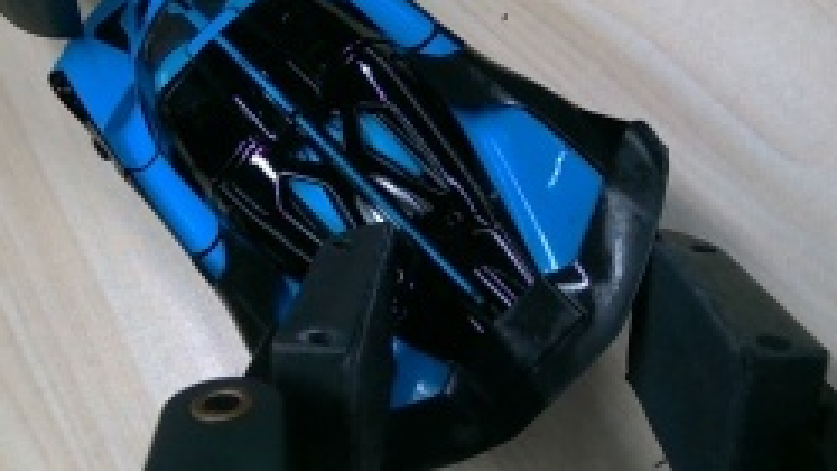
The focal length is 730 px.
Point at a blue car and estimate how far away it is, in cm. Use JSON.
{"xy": [297, 116], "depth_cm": 13.0}
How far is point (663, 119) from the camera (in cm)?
14.0
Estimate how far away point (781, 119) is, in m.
0.133
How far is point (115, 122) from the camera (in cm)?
14.6
